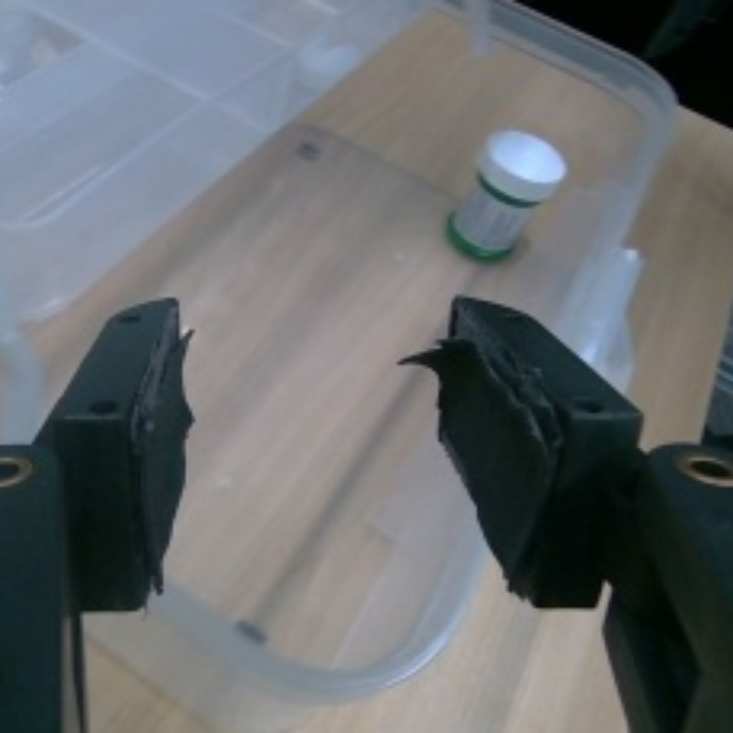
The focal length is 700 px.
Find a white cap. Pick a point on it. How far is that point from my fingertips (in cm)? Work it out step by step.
Where the fingertips would meet: at (296, 334), depth ≈ 10.8 cm
White cap: at (523, 168), depth ≈ 33.2 cm
Ahead = object depth - fingertip depth = 33.2 - 10.8 = 22.4 cm
Right of the fingertips ≈ 11.9 cm
Down from the fingertips ≈ -9.0 cm
Total distance = sqrt(ahead^2 + right^2 + down^2) = sqrt(22.4^2 + 11.9^2 + (-9.0)^2) = 26.9 cm
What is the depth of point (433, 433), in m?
0.302
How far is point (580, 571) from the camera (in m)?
0.083
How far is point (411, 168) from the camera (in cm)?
41.4
